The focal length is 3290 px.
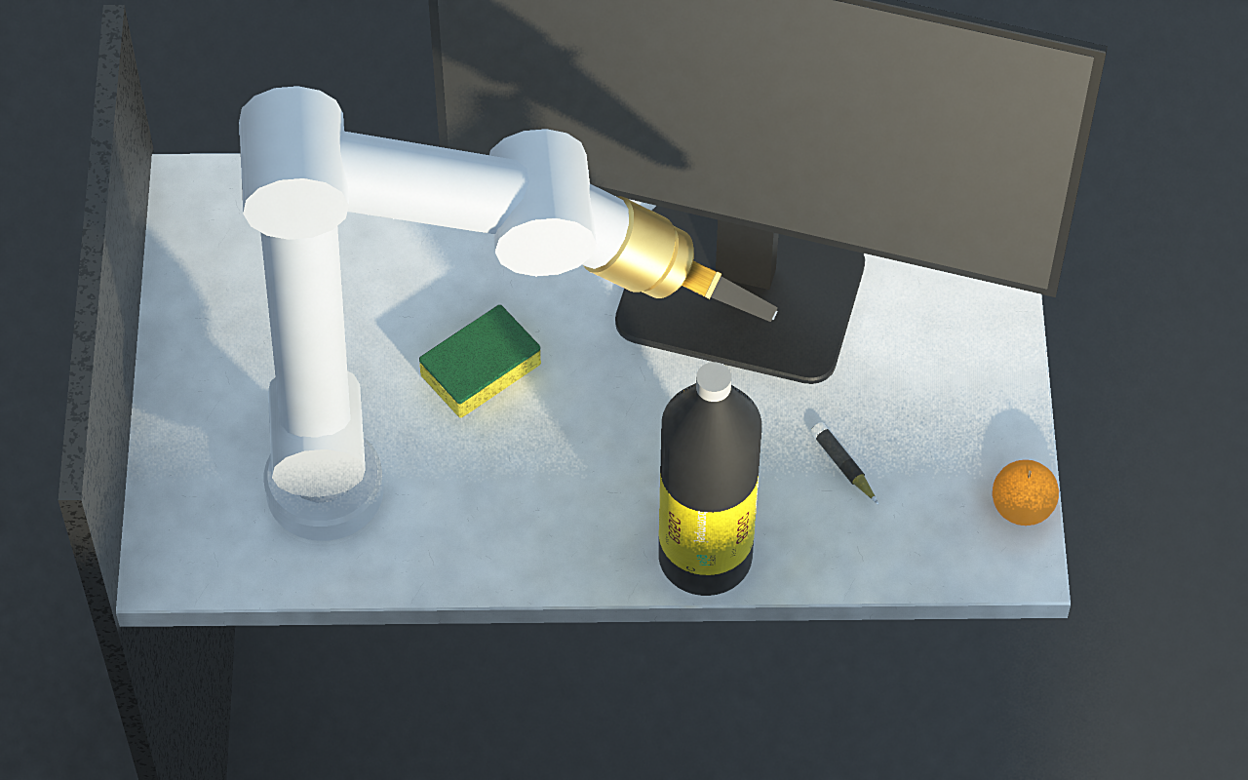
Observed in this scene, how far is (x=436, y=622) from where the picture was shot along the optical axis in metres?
3.056

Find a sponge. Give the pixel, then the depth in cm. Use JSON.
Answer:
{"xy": [480, 361], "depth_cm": 314.0}

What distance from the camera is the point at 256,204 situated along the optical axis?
2619mm

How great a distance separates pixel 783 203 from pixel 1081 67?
384 millimetres

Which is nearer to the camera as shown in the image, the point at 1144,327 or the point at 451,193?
the point at 451,193

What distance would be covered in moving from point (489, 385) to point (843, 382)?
341mm

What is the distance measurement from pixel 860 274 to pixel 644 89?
0.361 meters

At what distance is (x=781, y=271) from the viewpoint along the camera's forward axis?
322.2 cm

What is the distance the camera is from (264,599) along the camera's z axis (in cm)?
304.0

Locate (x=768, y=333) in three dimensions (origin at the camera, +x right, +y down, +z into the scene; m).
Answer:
(0.140, -0.054, 3.183)

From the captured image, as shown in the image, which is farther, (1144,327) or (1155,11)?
(1155,11)

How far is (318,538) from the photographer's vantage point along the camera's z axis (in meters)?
3.065

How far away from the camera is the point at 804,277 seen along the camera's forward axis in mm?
3218

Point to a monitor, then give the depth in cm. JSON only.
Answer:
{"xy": [789, 145], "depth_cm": 298.7}

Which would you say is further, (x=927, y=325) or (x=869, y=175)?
(x=927, y=325)

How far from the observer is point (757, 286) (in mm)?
3211

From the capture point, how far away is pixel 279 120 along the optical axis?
2626 mm

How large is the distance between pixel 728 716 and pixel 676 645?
114 millimetres

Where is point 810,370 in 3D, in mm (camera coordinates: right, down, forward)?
(179, -18, 3161)
